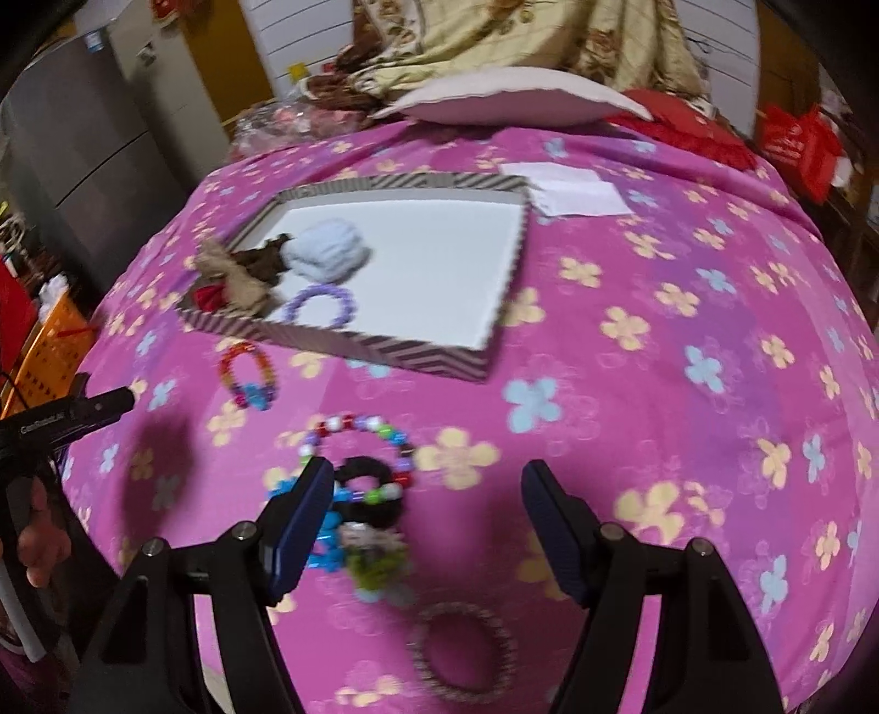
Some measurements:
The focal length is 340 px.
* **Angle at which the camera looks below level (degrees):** 54°
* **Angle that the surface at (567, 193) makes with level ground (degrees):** 11°
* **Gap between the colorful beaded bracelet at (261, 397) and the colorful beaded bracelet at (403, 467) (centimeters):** 5 centimetres
